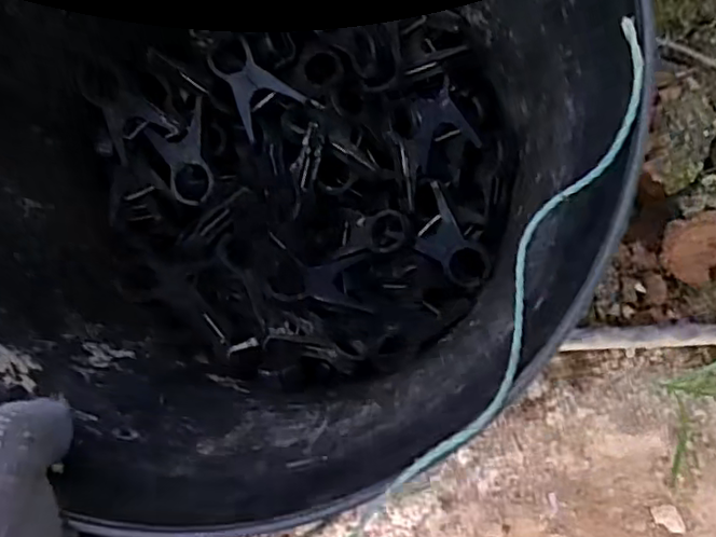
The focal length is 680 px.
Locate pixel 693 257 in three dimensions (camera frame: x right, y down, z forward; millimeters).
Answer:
(272, -9, 549)

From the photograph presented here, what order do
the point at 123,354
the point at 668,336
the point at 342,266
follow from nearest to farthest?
the point at 123,354
the point at 342,266
the point at 668,336

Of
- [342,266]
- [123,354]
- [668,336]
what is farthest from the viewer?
[668,336]

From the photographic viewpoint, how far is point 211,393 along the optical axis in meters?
0.385

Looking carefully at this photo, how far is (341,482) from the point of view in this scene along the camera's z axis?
22.7 centimetres

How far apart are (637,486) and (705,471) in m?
0.053

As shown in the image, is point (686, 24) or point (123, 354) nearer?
point (123, 354)

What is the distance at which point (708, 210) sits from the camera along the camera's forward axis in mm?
552

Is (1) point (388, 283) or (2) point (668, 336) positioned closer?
(1) point (388, 283)

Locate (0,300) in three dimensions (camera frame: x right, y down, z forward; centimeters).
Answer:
(-16.7, 1.5, 32.1)

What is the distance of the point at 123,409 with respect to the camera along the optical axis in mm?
306

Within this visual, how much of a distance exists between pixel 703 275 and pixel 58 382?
490 millimetres

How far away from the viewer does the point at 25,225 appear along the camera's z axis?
36.0cm

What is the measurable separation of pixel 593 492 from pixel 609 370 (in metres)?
0.097

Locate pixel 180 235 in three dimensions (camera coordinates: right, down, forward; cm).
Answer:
(-11.3, -2.1, 43.7)

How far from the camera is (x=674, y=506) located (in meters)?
0.522

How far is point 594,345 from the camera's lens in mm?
536

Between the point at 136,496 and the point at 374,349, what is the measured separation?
215mm

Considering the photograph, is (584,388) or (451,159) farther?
(584,388)

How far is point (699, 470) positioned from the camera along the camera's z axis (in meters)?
0.524

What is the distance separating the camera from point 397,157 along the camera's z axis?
0.420 meters

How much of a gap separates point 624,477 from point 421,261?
26.1 cm

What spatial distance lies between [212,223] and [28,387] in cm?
17.2
